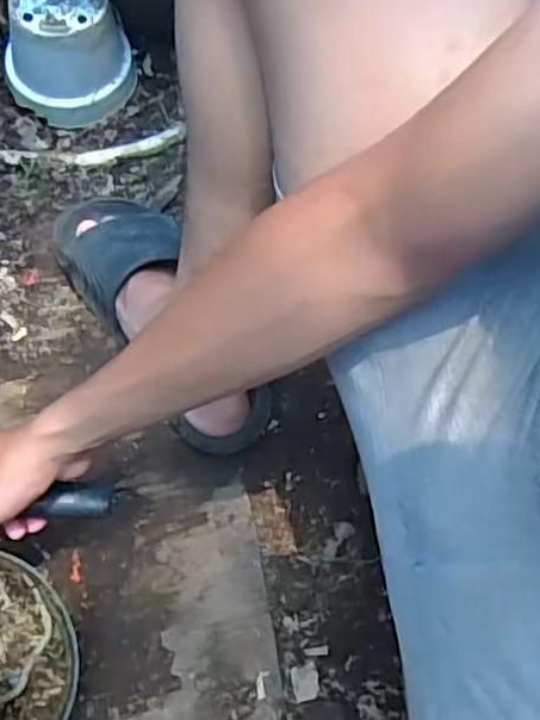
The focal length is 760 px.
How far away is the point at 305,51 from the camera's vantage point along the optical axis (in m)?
0.41

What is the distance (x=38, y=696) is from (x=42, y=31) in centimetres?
59.6

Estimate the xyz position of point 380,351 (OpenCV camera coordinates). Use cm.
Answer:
(6.0, -0.5, 43.8)

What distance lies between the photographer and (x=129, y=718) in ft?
2.00

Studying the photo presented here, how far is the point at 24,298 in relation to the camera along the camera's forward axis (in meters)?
0.72

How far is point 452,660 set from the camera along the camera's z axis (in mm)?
399

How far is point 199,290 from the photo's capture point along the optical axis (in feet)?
1.34

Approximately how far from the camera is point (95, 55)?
0.75 meters

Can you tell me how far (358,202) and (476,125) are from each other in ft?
0.22

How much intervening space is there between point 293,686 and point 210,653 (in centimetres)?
7.2

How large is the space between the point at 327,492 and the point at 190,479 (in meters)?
0.12

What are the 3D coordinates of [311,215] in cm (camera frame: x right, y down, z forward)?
(1.8, -6.9, 36.7)

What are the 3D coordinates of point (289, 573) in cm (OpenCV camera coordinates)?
(1.3, 18.3, 65.7)

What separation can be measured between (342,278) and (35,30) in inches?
20.33

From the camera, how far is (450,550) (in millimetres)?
408

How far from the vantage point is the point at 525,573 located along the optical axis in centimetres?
38.0

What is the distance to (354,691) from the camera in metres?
0.63

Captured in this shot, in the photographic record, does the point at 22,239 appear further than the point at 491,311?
Yes

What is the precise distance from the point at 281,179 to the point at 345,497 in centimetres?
33.0
